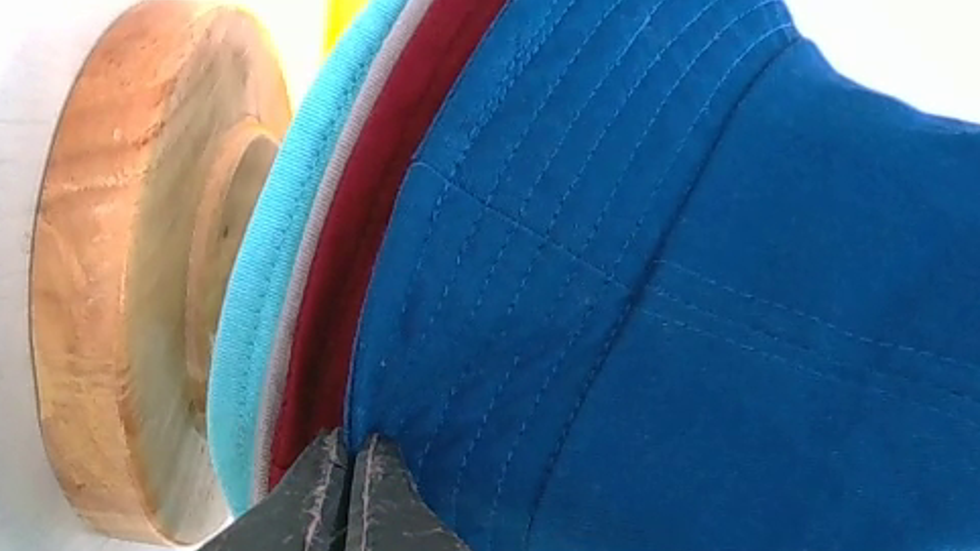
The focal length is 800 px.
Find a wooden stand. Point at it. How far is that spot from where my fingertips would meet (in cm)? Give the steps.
Where the fingertips would meet: pixel (356, 451), depth ≈ 14.9 cm
Wooden stand: pixel (127, 273), depth ≈ 16.4 cm
Forward = object depth − fingertip depth = 16.4 − 14.9 = 1.5 cm
Right of the fingertips ≈ -4.8 cm
Down from the fingertips ≈ -3.5 cm
Distance = √(forward² + right² + down²) = √(1.5² + (-4.8)² + (-3.5)²) = 6.1 cm
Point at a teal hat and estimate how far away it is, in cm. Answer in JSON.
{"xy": [257, 273], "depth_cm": 14.0}
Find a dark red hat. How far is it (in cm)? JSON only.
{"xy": [401, 131], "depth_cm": 14.1}
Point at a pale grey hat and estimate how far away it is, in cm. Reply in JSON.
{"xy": [320, 212], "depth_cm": 13.7}
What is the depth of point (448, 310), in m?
0.153
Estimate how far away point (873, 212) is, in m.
0.168
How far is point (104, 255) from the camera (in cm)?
16.3
